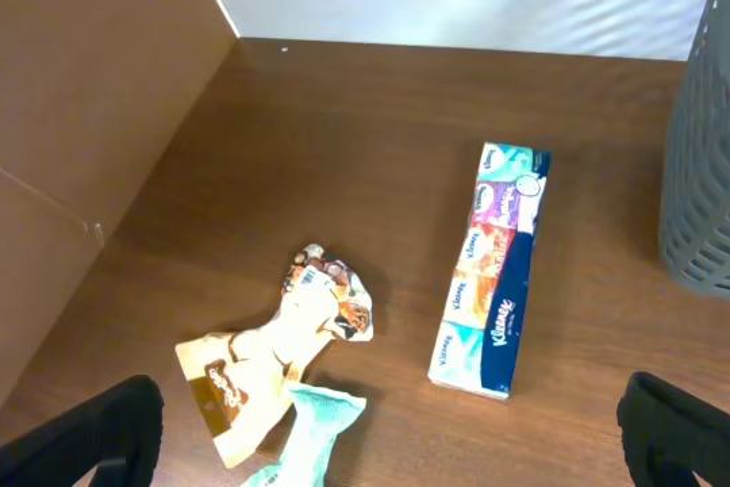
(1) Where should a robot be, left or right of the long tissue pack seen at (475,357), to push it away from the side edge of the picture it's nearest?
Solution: right
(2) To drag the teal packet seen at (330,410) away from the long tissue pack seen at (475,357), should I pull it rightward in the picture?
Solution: no
